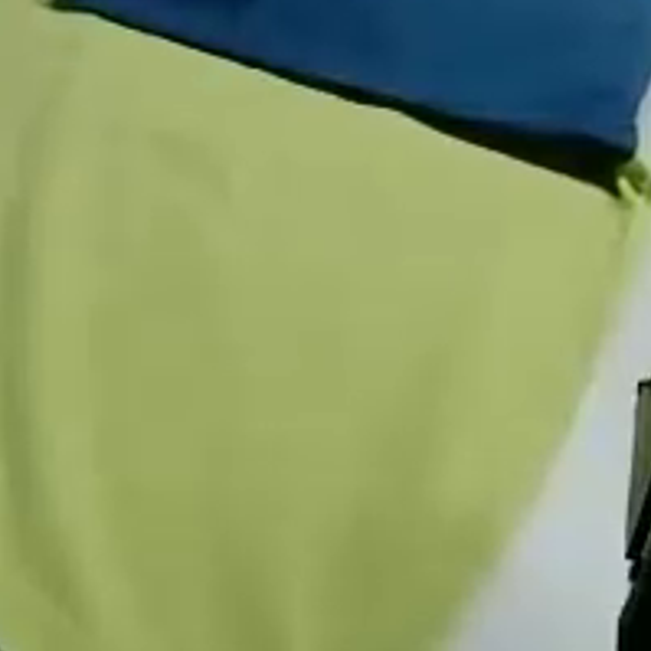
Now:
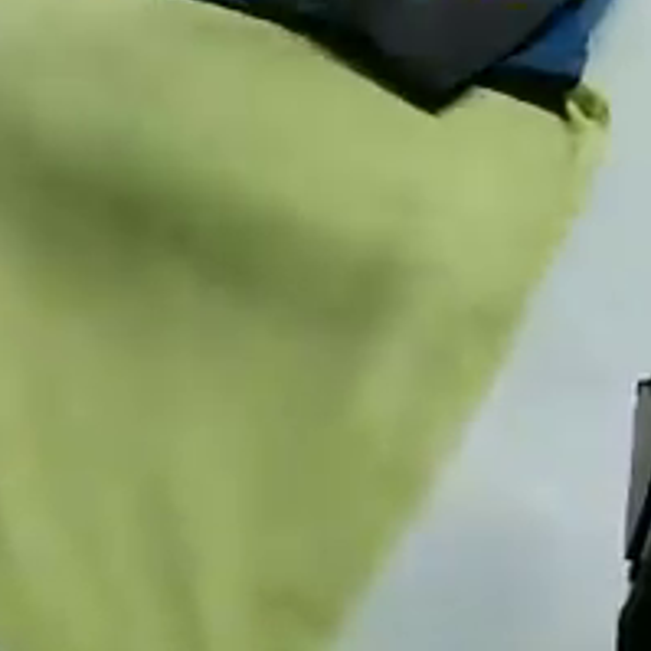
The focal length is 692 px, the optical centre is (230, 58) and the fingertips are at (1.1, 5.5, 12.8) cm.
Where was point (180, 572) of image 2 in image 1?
[258, 638]
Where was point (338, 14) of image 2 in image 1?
[387, 83]
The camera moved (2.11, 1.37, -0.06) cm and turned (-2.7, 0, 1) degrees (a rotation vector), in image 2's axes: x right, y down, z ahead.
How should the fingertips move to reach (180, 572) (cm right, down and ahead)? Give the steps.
Match in image 1: (258, 638)
Lens distortion: too large to triangulate
Depth by eye ≈ 12.7 cm
Right of the camera ≈ -1.1 cm
Down from the camera ≈ 11.9 cm
Offset = (right, down, depth) - fingertips = (-1.1, 11.9, 12.7) - (1.1, 5.5, 12.8) = (-2.2, 6.4, -0.1) cm
If I closed now, would that point be between the fingertips? no
